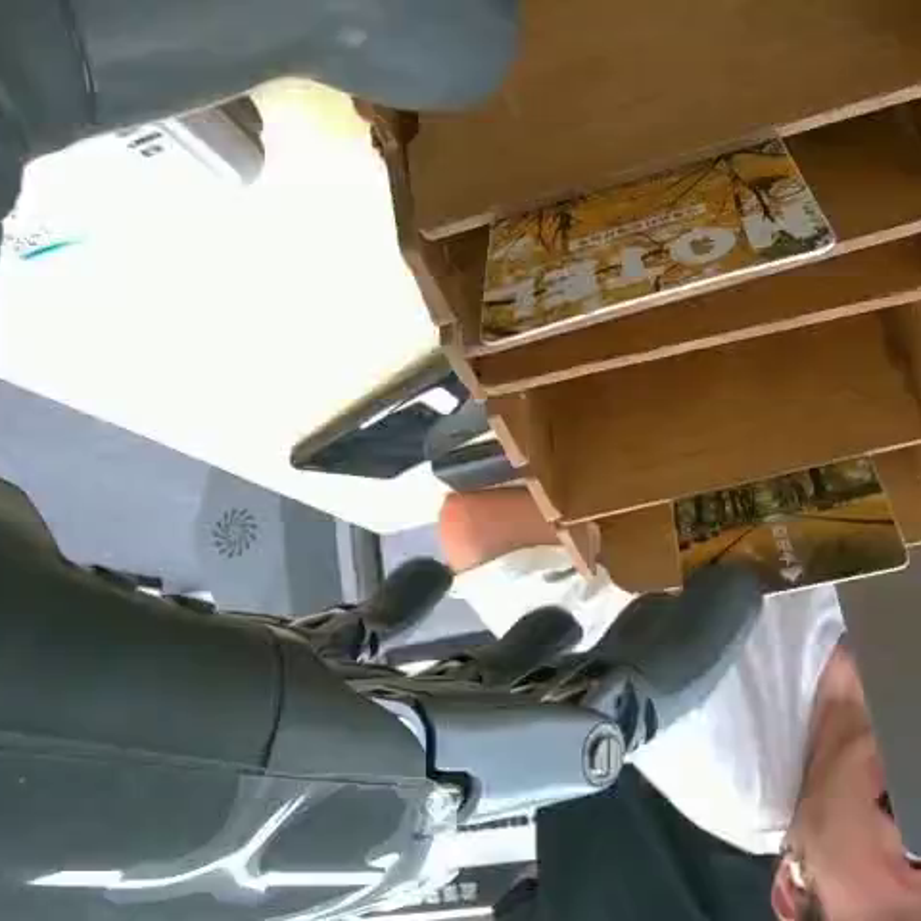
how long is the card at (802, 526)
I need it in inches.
I'd put the card at (802, 526) at 2.1 in.
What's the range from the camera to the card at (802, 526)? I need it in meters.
It's 0.215 m away.
